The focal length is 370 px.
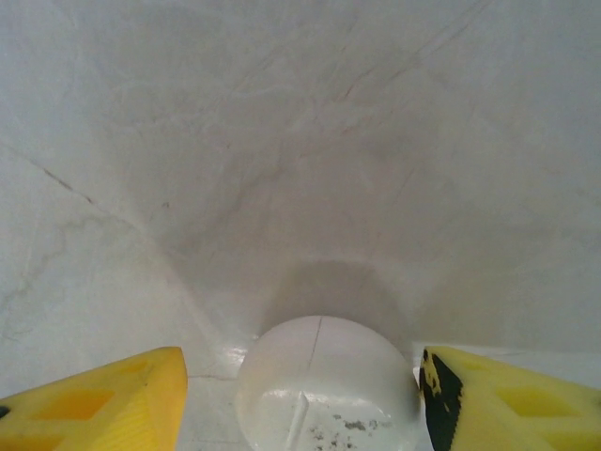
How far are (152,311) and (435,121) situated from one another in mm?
97

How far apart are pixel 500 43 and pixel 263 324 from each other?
0.299 ft

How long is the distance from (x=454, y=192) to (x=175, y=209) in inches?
2.89

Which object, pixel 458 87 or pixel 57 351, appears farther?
pixel 57 351

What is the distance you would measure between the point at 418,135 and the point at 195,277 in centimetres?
7.2

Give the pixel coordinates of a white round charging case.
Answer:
[327,385]

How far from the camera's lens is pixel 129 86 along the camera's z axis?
0.095 meters

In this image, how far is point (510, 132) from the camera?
0.081m

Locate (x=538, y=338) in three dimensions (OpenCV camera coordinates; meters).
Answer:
(0.062, 0.029, 0.094)

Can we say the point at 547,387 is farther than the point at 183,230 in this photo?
No

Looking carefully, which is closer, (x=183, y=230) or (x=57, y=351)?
(x=183, y=230)

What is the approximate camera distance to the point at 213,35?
8.7cm

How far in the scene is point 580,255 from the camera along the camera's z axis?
0.086 meters

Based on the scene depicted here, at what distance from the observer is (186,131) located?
0.096 metres

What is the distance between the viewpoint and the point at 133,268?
0.112 meters

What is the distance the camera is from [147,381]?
7.3cm

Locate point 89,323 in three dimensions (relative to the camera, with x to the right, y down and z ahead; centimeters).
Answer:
(-6.9, 3.2, 12.2)

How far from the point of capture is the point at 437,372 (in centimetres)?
8.2
